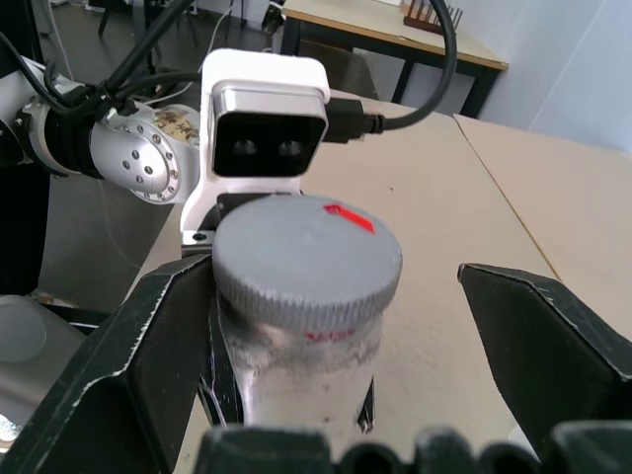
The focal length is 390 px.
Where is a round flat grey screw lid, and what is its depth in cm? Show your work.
Position in the image: (308, 258)
Edge pixels: (213, 260), (401, 267)
Size in pixels = √((401 − 213)² + (267 − 260)²) = 188 px
Real size ≈ 4.6 cm
Distance from the camera = focal length × real size / size in pixels = 390 × 4.6 / 188 = 9.5 cm
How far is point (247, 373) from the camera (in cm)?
9.9
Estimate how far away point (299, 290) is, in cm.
8.3
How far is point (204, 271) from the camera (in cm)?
9.0
